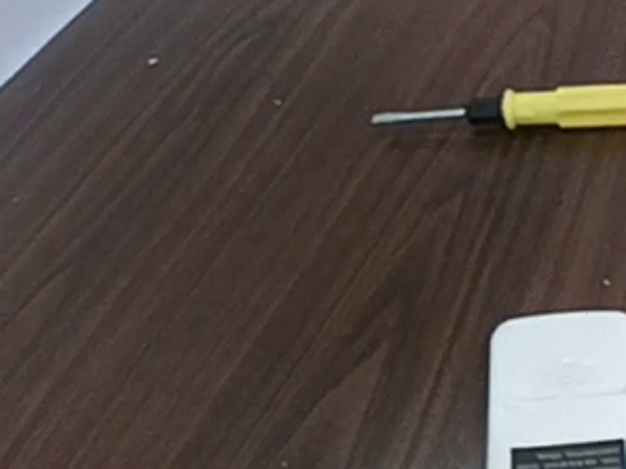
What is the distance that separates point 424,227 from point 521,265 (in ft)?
0.163

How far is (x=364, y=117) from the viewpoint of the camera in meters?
0.374

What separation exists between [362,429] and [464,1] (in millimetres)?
281

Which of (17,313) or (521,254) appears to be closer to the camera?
(521,254)

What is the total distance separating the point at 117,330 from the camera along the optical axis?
0.332 metres

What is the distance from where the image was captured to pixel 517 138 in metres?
0.328

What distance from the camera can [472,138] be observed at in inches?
13.30

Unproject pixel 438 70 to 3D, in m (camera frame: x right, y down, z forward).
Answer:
(0.069, -0.090, 0.381)

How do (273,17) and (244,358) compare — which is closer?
(244,358)

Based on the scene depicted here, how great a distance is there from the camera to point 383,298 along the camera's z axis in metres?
0.293

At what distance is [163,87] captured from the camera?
466 mm

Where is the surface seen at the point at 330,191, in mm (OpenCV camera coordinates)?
(9, -21, 346)

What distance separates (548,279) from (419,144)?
10.6 centimetres

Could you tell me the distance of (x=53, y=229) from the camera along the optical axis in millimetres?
403

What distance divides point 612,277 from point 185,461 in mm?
184

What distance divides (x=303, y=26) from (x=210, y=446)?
0.291 m

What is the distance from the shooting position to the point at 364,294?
0.979 feet

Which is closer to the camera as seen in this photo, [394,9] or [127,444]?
[127,444]

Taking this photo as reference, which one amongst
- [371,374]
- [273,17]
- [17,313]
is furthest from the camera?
[273,17]

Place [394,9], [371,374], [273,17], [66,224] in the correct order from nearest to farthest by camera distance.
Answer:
1. [371,374]
2. [66,224]
3. [394,9]
4. [273,17]

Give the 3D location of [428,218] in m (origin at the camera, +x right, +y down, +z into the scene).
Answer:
(0.051, -0.007, 0.314)

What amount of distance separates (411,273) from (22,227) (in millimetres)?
252

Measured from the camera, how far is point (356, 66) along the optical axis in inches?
16.09
